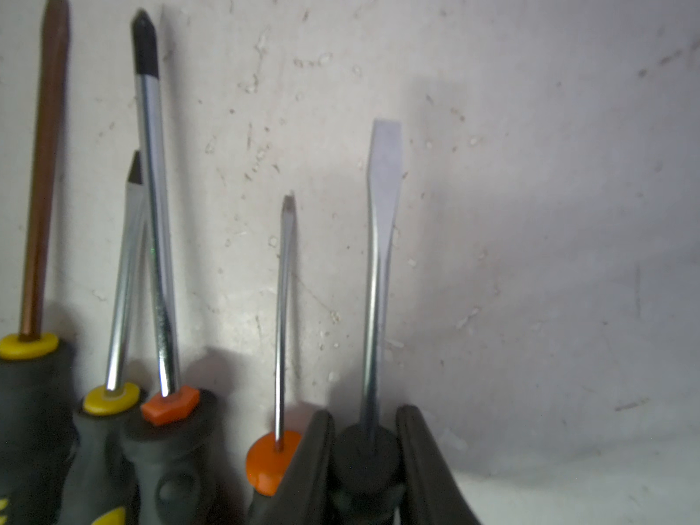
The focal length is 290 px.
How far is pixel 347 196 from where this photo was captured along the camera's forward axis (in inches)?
3.36

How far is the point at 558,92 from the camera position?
0.237ft

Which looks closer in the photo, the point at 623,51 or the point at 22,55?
the point at 623,51

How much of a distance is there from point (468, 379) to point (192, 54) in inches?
4.75

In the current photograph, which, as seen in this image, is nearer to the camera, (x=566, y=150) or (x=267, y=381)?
(x=566, y=150)

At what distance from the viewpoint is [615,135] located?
7.2cm

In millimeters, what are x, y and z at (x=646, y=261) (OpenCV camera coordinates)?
(81, 0, 77)

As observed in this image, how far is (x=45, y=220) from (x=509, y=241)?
14.1 cm

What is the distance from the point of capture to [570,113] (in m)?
0.073

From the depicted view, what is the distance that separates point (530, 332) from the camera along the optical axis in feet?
0.279

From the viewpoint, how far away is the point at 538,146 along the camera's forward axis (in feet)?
0.247

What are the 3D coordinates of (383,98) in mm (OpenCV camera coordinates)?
(9, -41, 79)

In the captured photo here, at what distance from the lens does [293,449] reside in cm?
9.6

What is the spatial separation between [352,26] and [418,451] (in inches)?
3.96

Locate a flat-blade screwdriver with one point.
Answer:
[378,273]

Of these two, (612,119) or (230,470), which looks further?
(230,470)

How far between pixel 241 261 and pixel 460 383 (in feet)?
0.254

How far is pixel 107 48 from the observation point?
0.088 metres
